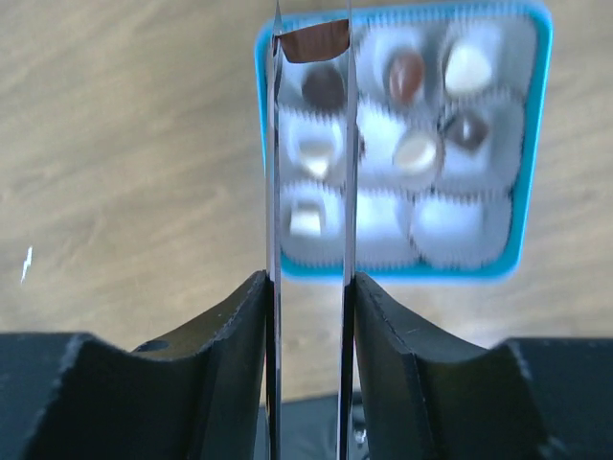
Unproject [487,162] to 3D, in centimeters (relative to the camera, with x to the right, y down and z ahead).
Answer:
(12.7, -5.0, 26.8)

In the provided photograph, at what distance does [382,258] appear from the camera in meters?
0.307

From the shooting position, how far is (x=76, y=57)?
1.001ft

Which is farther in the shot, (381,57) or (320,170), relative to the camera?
(320,170)

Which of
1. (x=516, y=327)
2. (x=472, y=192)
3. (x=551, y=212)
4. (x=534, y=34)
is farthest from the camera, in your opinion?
(x=516, y=327)

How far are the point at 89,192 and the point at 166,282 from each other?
11.2 cm

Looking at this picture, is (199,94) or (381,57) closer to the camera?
(381,57)

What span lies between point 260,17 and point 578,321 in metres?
0.379

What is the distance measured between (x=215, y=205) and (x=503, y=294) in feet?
0.898

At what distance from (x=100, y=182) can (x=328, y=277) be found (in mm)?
229

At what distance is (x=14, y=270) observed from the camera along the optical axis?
39.6cm

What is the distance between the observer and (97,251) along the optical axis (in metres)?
0.374

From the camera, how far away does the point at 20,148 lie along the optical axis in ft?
1.121

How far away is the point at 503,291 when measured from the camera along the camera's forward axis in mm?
338

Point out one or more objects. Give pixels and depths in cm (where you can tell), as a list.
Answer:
- filled cup [325, 86]: 27.1 cm
- teal box [421, 271]: 29.6 cm
- brown chocolate [316, 40]

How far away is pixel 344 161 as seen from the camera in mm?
286

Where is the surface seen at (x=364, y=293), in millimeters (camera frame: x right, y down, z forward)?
(16, 18, 111)

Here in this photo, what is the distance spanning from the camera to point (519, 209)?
271 millimetres
